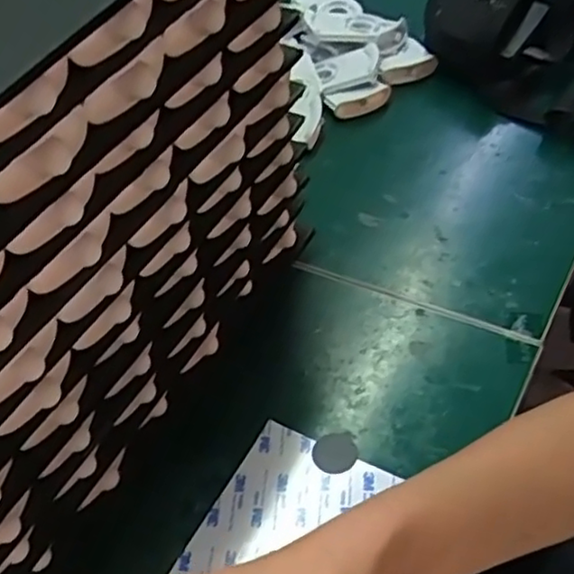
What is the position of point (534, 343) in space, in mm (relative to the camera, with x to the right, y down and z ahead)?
(177, 41, 488)

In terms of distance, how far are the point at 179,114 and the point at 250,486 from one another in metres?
0.23

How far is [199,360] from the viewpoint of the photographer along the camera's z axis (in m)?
0.48

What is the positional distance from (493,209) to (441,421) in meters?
0.23

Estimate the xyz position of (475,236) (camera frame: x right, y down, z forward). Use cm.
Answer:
(15.6, -4.1, 57.7)

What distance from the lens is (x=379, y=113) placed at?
70.4 centimetres

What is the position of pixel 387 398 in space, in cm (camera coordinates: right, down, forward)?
(6.9, 7.7, 46.2)

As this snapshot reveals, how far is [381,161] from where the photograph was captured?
64.3 centimetres

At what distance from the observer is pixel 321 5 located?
86.1 centimetres

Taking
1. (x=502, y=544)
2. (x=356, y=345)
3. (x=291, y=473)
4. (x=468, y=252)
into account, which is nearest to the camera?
(x=502, y=544)

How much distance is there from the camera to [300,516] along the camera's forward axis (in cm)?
41.2

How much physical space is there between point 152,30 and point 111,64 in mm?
29

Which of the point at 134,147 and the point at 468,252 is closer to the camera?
the point at 134,147

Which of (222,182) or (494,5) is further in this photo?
(494,5)

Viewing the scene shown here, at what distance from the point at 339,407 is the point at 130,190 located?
205 millimetres

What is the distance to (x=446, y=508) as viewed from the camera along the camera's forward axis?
30.6cm

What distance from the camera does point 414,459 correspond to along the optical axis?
0.43 meters

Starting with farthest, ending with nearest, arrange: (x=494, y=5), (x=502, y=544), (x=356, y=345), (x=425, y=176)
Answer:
1. (x=494, y=5)
2. (x=425, y=176)
3. (x=356, y=345)
4. (x=502, y=544)

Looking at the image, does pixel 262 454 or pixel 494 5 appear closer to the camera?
pixel 262 454

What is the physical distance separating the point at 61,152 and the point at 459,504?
0.783 ft

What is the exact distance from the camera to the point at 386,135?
0.67 m

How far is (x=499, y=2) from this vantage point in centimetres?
72.2

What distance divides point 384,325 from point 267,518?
172 mm
